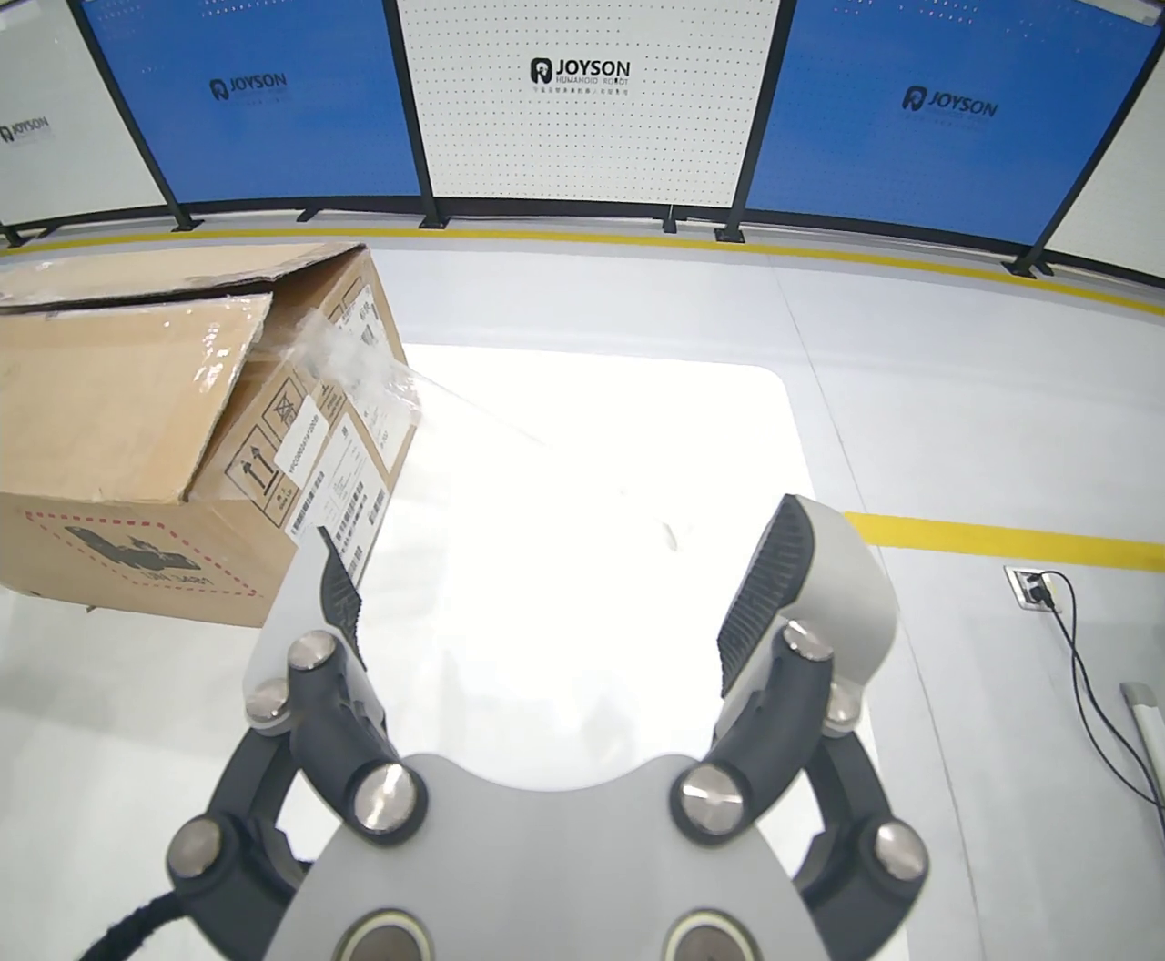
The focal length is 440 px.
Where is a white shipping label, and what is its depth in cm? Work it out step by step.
Position in the image: (305, 439)
Endpoints: (287, 475), (318, 409)
Size in the image = √((318 − 287)² + (475 − 409)²) = 73 px
True size ≈ 4.4 cm
Depth = focal length × true size ÷ size in the image = 440 × 4.4 ÷ 73 = 26.5 cm
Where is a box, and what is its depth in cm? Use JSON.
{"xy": [176, 435], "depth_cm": 19.1}
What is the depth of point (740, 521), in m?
0.365
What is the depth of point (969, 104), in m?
1.572
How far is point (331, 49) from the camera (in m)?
1.744
